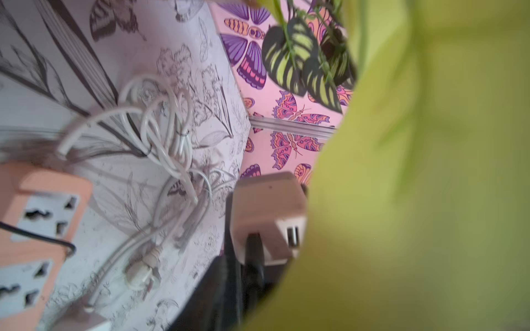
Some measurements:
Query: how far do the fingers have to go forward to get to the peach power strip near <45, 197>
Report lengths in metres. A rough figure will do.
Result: 0.05 m
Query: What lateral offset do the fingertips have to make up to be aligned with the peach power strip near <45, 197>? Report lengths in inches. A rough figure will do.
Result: left 6 in
